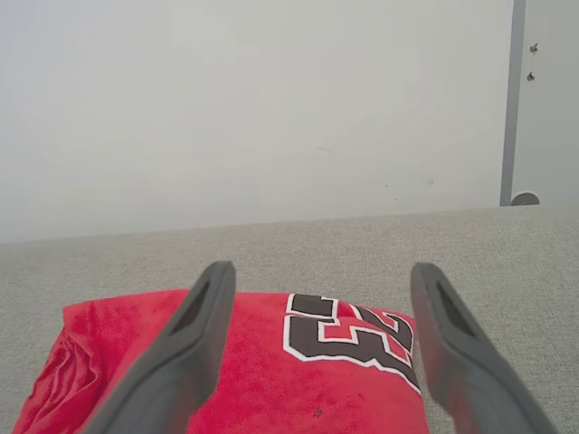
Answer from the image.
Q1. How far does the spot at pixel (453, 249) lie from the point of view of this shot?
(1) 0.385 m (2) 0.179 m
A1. (1)

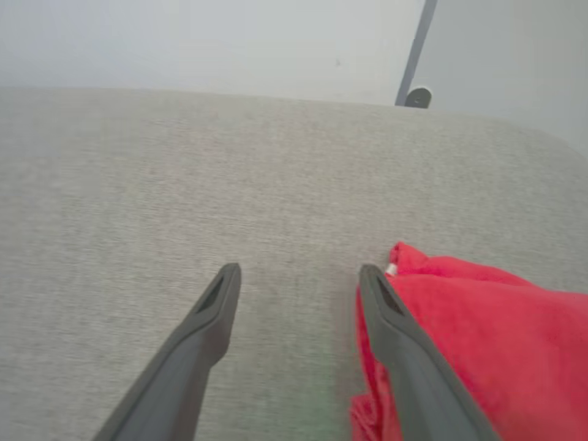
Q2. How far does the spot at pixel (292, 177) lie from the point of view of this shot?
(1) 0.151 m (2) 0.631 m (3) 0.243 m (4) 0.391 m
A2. (3)

